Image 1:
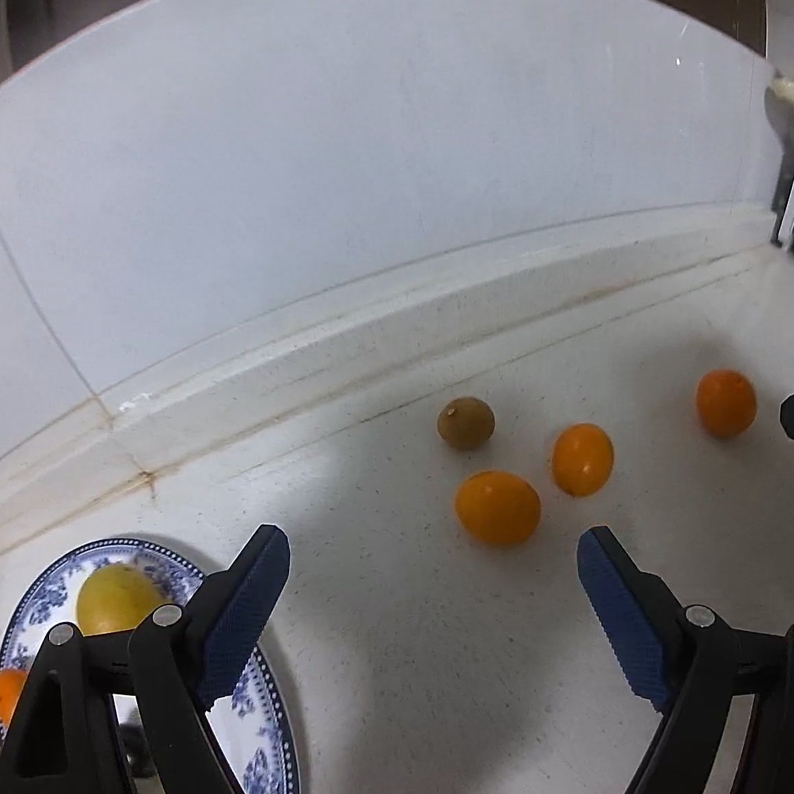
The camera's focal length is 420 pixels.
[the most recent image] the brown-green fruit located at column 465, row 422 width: 2.8 cm
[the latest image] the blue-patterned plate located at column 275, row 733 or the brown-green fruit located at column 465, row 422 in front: the blue-patterned plate
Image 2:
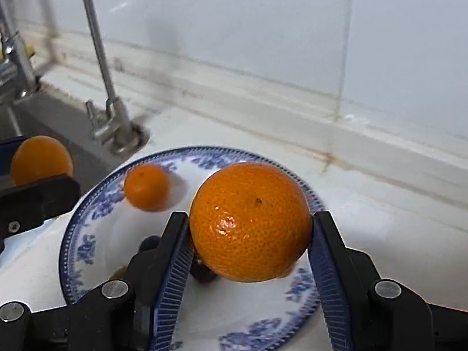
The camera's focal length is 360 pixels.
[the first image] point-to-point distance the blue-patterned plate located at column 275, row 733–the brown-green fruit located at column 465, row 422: 16.3 cm
